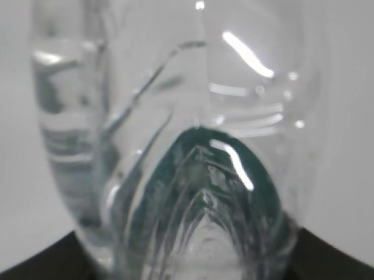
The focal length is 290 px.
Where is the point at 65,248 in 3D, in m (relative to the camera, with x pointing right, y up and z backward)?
(-0.031, -0.030, -0.072)

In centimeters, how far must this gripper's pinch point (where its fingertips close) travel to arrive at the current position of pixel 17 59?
23.7

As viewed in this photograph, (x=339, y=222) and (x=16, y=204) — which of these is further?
(x=339, y=222)

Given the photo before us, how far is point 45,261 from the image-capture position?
0.065 metres

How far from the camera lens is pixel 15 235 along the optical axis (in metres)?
0.286

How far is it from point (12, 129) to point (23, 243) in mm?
120

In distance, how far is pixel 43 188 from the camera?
31.9cm

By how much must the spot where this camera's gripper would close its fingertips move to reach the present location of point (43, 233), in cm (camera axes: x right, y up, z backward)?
(-16.2, -9.2, -20.4)

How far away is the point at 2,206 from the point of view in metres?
0.269

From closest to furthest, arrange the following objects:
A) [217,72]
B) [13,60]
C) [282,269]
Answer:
[282,269]
[13,60]
[217,72]

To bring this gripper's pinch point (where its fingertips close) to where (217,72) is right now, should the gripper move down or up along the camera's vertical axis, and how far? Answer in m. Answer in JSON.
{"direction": "up", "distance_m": 0.094}

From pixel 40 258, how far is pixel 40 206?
0.288 metres

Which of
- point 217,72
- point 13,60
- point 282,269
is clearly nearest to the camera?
point 282,269

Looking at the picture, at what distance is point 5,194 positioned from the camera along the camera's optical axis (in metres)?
0.271

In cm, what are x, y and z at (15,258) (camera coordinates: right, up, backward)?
(-17.2, -12.9, -28.8)

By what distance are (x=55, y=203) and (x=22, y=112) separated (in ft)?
0.394

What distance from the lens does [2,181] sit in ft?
0.874

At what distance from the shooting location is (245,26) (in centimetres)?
34.6

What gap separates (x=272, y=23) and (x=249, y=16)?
29mm

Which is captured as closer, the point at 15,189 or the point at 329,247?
the point at 329,247

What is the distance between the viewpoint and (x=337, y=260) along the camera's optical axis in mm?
65

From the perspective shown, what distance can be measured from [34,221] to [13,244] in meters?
0.030

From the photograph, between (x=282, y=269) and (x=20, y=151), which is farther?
(x=20, y=151)

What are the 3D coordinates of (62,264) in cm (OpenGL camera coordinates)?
(-2.8, -3.0, -6.4)

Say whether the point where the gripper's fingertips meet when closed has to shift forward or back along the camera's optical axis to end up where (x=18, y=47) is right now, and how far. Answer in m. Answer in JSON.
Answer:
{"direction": "forward", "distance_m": 0.150}

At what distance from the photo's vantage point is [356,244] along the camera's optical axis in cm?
34.8
